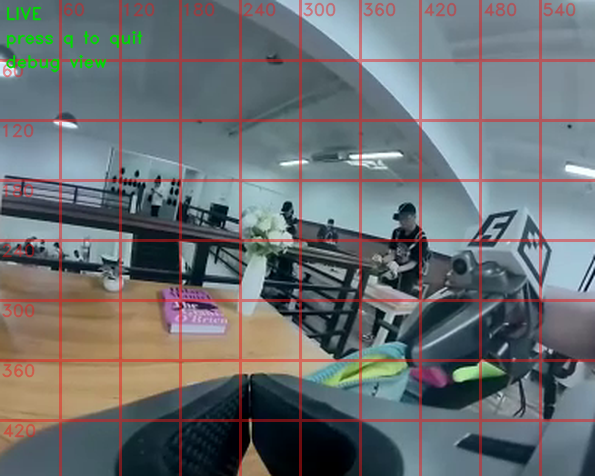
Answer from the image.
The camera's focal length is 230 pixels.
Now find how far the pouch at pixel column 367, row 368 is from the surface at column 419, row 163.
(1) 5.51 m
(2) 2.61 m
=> 1
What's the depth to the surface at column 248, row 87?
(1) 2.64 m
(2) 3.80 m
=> 2
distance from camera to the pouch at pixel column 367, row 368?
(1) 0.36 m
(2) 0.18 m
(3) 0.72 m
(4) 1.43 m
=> 2
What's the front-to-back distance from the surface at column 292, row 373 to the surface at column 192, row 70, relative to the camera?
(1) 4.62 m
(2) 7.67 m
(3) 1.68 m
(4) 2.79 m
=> 4
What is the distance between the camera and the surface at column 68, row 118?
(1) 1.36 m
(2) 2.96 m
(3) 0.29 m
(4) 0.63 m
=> 2
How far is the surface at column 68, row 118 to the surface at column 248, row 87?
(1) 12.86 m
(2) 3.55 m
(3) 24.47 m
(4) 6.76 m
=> 2
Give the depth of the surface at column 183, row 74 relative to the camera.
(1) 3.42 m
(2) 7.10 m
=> 1
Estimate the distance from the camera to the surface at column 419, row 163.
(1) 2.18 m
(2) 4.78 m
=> 2
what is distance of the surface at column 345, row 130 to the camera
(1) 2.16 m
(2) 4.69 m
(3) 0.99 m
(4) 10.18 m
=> 2
